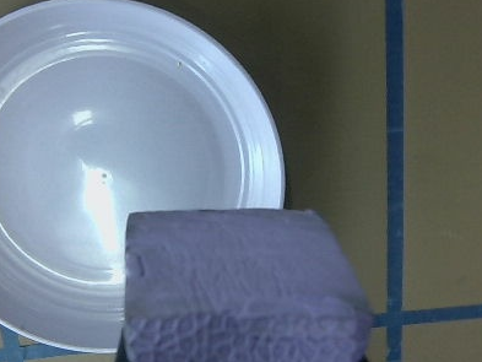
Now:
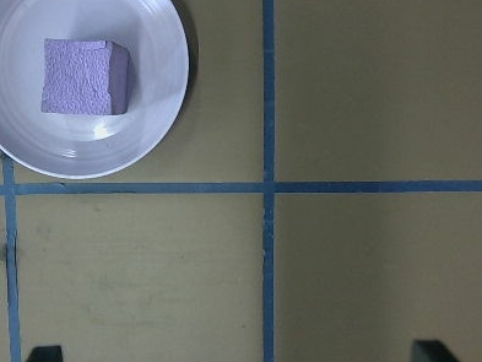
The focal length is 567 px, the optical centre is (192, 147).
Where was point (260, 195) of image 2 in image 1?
[382, 330]
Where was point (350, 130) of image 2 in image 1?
out of view
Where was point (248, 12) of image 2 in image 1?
[363, 74]
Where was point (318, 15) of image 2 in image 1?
[472, 70]
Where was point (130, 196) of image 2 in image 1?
hidden
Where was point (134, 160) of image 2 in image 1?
hidden
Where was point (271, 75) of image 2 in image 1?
[399, 165]
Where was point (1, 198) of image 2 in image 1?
out of view
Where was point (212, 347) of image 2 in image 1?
out of view
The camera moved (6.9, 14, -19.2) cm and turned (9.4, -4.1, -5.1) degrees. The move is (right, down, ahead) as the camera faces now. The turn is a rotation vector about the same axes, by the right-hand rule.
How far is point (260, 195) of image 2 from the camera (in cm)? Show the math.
Same point in image 1: (382, 330)
Lens distortion: small
With the camera's turn undone = (382, 330) rotated by (-9.4, 4.1, 5.1) degrees = (421, 467)
Shift in y = 467 - 195 = 272 px
Pixels from centre = 467 - 147 = 320 px
Depth = (focal length * move down - pixels from centre * move ahead) / shift = (567 * 14 - 320 * (-19.2)) / 272 = (7938 - (-6144)) / 272 = 14082 / 272 = 51.8 cm
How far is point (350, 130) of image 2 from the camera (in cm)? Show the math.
Same point in image 1: out of view, so can't triangulate
Depth ≈ 50.6 cm
